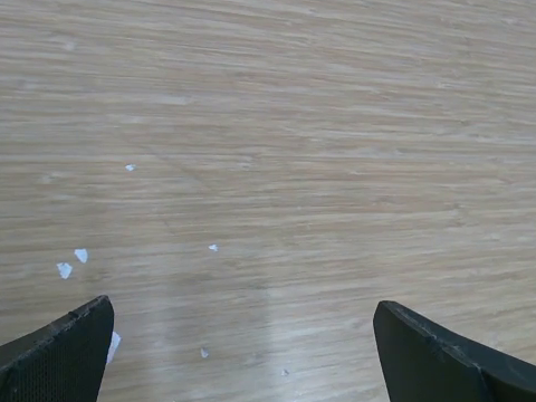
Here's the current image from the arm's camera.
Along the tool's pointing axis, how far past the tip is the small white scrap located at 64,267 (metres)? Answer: Approx. 0.048m.
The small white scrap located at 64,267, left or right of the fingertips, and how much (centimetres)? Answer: 8.8cm left.
